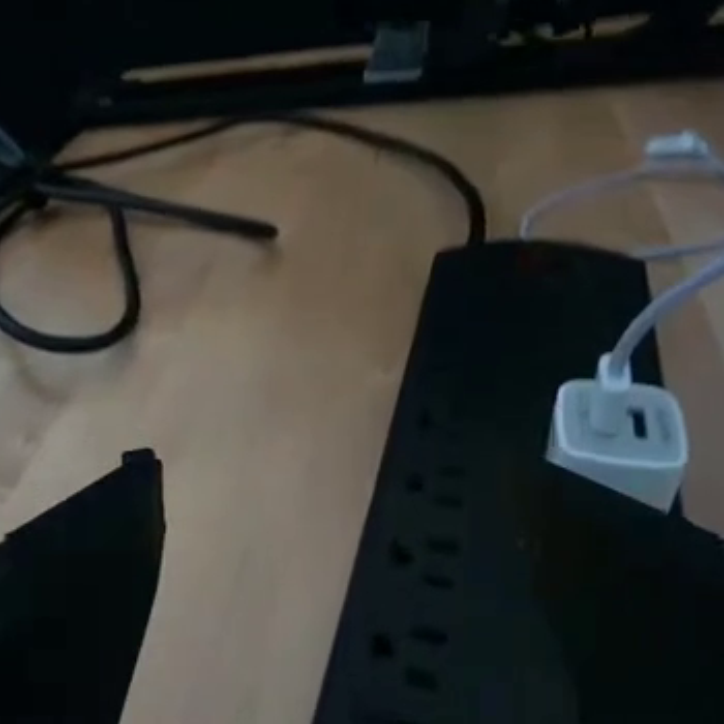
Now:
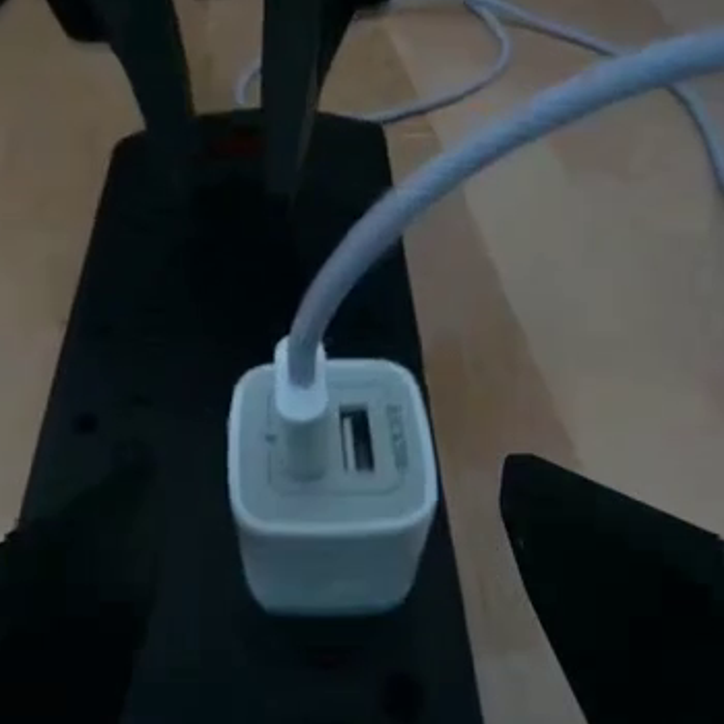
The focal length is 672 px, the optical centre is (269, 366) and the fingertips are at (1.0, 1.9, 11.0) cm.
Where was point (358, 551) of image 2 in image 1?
[636, 475]
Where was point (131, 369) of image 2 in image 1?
[455, 396]
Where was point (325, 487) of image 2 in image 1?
[616, 442]
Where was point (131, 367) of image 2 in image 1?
[455, 394]
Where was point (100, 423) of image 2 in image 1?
[434, 424]
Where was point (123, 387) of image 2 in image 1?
[450, 406]
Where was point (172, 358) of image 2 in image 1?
[484, 393]
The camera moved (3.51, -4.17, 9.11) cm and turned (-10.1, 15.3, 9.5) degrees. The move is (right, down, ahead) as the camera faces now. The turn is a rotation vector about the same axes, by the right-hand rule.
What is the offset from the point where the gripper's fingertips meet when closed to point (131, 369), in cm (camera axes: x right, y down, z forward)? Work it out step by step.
Match in image 1: (455, 396)
Lens distortion: small
Corrected for the turn = (455, 396) rotated by (10.1, -15.3, -9.5) degrees = (265, 262)
Disparity in x = 265 - 131 = 134 px
Pixels from centre = 265 - 269 = -4 px
Depth = (focal length * move right - pixels from centre * move ahead) / disparity = (672 * 3.51 - (-4) * 9.11) / 134 = (2358.72 - (-36.44)) / 134 = 2395.16 / 134 = 17.9 cm
Right of the camera = (x - centre x) * depth / focal length = (131 - 269) * 17.9 / 672 = -3.7 cm
Down from the camera = (y - centre y) * depth / focal length = (369 - 366) * 17.9 / 672 = 0.1 cm
From the fingertips = (right, down, depth) - fingertips = (-3.7, 0.1, 17.9) - (1.0, 1.9, 11.0) = (-4.7, -1.8, 6.9) cm
Between the fingers? no
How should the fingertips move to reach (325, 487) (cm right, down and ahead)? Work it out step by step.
Match in image 1: (616, 442)
Lens distortion: small
Corrected for the turn = (616, 442) rotated by (10.1, -15.3, -9.5) degrees = (410, 282)
Disparity in y = 282 - 487 = -205 px
Pixels from centre = 282 - 366 = -84 px
Depth = (focal length * move down - pixels from centre * move ahead) / disparity = (672 * (-4.17) - (-84) * 9.11) / (-205) = (-2802.24 - (-765.24)) / (-205) = -2037 / (-205) = 9.9 cm
Right of the camera = (x - centre x) * depth / focal length = (325 - 269) * 9.9 / 672 = 0.8 cm
Down from the camera = (y - centre y) * depth / focal length = (487 - 366) * 9.9 / 672 = 1.8 cm
From the fingertips = (right, down, depth) - fingertips = (0.8, 1.8, 9.9) - (1.0, 1.9, 11.0) = (-0.2, -0.1, -1.1) cm
Between the fingers? yes
